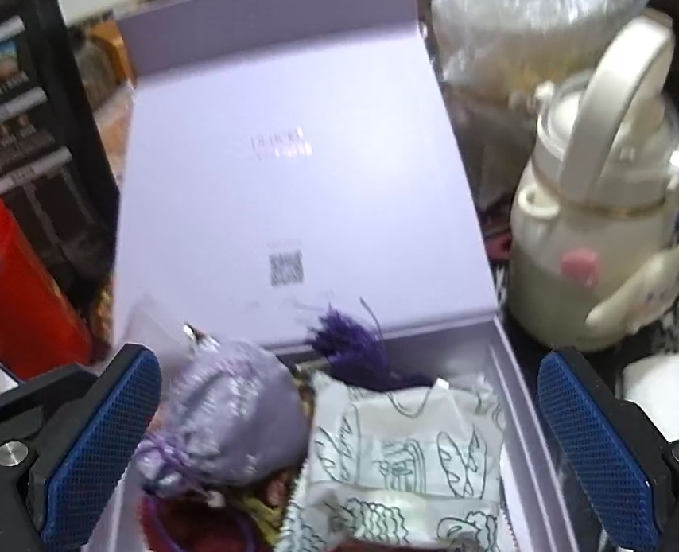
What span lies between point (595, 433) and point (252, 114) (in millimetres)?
288

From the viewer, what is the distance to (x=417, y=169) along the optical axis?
0.936 ft

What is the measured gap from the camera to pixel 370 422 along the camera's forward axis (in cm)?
17.8

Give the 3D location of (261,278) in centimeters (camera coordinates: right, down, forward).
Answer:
(-4.4, 0.2, 27.5)

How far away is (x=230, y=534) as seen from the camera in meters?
0.21

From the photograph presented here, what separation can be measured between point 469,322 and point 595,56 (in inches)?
8.14

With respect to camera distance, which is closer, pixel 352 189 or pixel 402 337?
pixel 402 337

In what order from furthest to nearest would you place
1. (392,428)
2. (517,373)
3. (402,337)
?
(402,337) > (517,373) > (392,428)

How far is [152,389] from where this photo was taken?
0.369 ft

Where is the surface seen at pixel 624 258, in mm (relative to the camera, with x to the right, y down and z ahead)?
(141, -4, 213)

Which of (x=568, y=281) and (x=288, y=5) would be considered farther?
(x=288, y=5)

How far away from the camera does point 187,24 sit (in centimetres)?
30.9

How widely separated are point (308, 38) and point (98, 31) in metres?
0.29

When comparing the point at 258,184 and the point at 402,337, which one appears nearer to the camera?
the point at 402,337

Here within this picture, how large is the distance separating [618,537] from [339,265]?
21.3cm

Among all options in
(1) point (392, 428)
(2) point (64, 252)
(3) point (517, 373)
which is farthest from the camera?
(2) point (64, 252)

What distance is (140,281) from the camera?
282 mm

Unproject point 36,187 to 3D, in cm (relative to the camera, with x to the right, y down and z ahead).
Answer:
(-22.5, -5.8, 31.0)

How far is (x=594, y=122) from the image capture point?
175mm

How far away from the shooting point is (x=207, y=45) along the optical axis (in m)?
0.33

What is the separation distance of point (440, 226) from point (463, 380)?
0.10 m

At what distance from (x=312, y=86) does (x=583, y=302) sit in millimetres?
221

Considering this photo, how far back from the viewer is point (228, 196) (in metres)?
0.29
